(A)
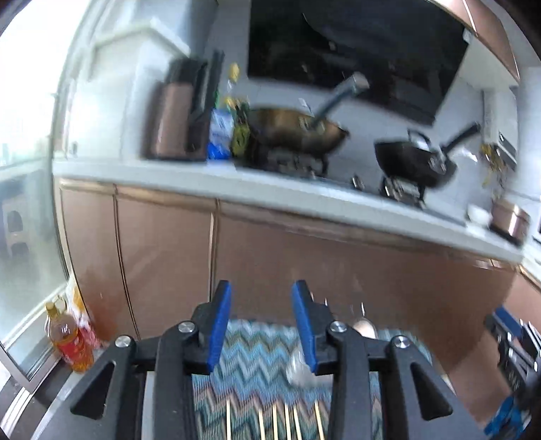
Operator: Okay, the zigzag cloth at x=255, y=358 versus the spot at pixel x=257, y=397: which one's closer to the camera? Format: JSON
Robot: {"estimate": "spot at pixel x=257, y=397"}
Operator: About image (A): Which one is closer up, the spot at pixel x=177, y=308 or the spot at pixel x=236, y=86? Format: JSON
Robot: {"estimate": "spot at pixel x=177, y=308"}
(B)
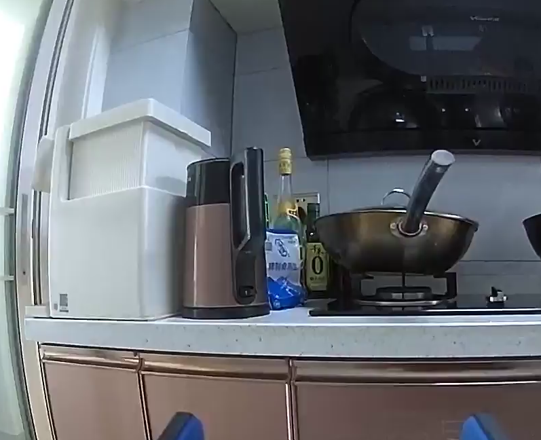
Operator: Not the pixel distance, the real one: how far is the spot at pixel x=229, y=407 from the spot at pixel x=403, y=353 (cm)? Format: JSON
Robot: {"estimate_cm": 26.7}
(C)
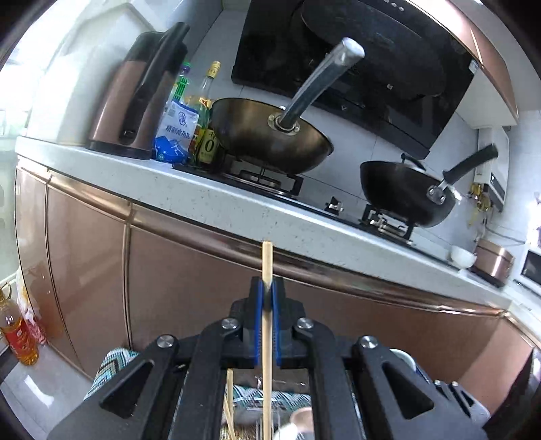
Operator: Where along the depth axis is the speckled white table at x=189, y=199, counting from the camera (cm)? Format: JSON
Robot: {"estimate_cm": 22.8}
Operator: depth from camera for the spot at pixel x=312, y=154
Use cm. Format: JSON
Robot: {"estimate_cm": 43.9}
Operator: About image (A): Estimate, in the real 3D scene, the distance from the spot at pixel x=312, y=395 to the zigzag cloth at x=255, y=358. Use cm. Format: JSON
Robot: {"estimate_cm": 14.2}
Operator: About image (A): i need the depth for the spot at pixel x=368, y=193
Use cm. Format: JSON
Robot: {"estimate_cm": 52.0}
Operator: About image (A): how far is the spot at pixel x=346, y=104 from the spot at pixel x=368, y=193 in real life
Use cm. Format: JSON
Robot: {"estimate_cm": 55.3}
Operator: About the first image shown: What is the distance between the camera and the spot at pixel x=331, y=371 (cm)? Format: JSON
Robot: {"estimate_cm": 6.1}
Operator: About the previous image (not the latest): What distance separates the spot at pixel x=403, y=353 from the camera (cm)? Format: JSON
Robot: {"estimate_cm": 48.9}
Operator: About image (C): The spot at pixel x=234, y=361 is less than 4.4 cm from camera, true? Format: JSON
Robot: {"estimate": false}
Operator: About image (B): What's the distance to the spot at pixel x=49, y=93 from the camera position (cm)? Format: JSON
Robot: {"estimate_cm": 100.5}
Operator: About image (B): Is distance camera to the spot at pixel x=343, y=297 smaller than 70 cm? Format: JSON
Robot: {"estimate": false}
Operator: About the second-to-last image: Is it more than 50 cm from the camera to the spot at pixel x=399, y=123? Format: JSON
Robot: {"estimate": true}
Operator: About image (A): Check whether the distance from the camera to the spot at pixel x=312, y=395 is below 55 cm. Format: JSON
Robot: {"estimate": true}
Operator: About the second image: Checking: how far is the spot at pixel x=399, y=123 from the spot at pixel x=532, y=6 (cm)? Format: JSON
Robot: {"estimate_cm": 45.7}
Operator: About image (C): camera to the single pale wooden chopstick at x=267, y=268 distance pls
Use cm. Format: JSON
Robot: {"estimate_cm": 12.4}
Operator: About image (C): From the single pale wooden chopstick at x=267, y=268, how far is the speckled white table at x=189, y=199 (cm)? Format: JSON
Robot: {"estimate_cm": 14.9}
